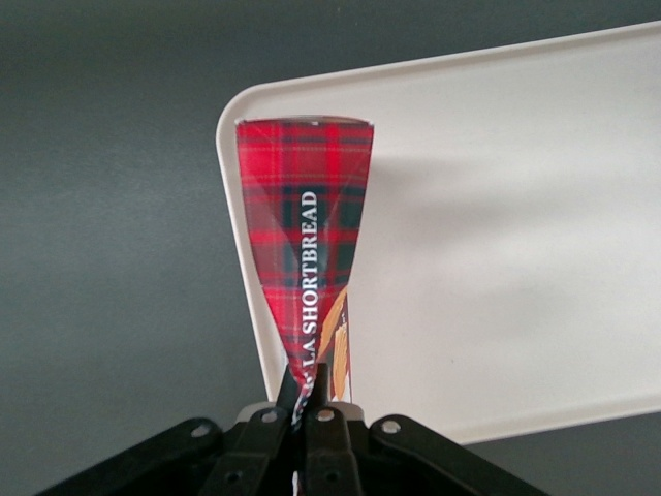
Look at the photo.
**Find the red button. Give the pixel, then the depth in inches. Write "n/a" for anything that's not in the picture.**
n/a

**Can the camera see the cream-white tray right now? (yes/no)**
yes

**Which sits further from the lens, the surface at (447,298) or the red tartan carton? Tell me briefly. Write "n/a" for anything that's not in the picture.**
The surface at (447,298), I'd say.

